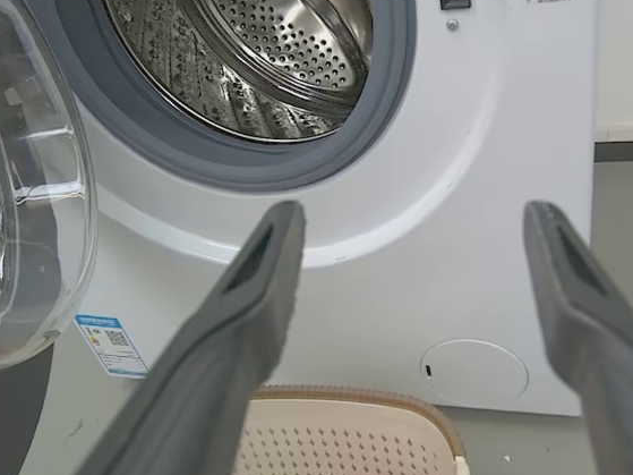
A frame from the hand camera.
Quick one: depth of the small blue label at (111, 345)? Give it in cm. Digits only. 77.9
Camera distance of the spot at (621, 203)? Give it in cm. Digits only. 91.1
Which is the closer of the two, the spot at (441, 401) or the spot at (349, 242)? spot at (349, 242)
